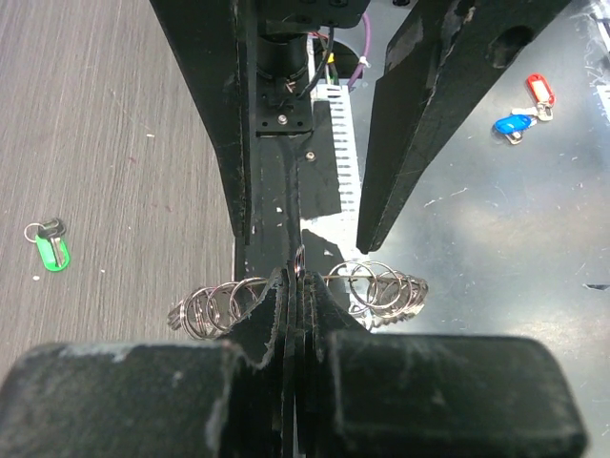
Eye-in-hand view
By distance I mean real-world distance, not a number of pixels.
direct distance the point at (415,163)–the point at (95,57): 486 millimeters
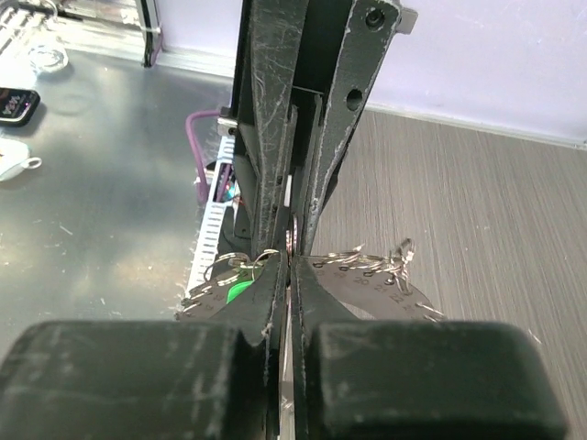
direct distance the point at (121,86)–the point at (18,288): 382 millimeters
